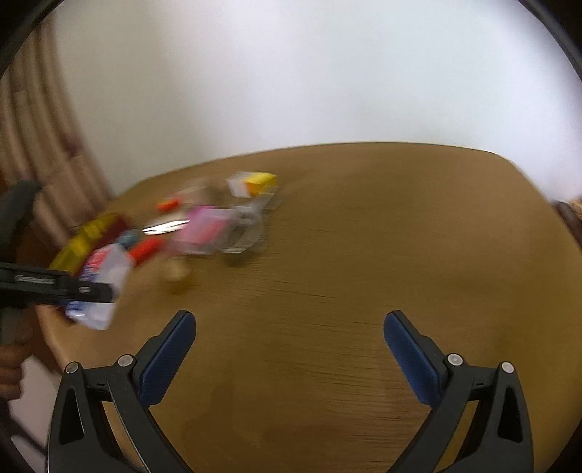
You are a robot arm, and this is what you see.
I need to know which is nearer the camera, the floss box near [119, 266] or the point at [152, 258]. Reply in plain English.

The floss box near [119, 266], it seems.

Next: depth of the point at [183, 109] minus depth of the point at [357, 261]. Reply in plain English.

by 0.28 m

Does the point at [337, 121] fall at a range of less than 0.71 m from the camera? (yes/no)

Yes.

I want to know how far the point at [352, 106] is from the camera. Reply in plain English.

Roughly 0.37 m.

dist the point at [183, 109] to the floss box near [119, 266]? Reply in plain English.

They're about 0.49 m apart.

